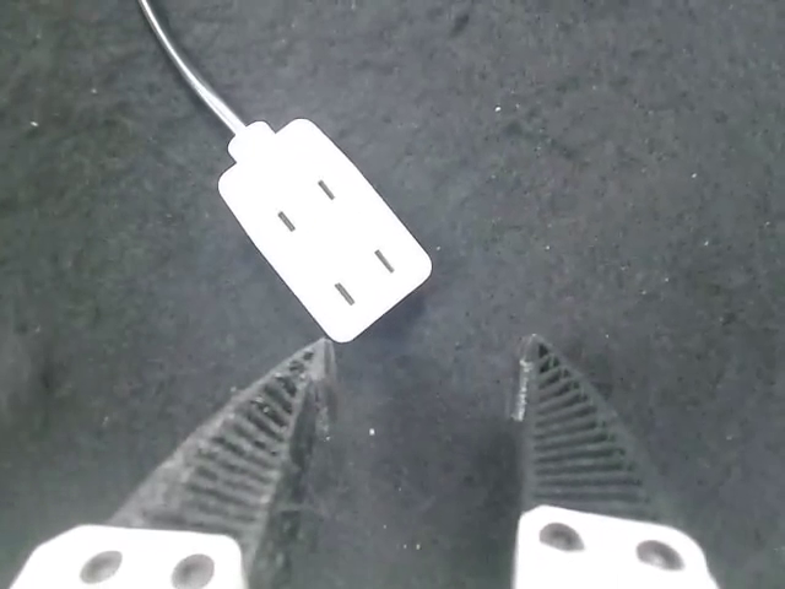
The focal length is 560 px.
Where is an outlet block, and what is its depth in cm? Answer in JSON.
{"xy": [325, 246], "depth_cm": 12.9}
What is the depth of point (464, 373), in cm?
15.1
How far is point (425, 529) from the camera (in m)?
0.150
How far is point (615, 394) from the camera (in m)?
0.154
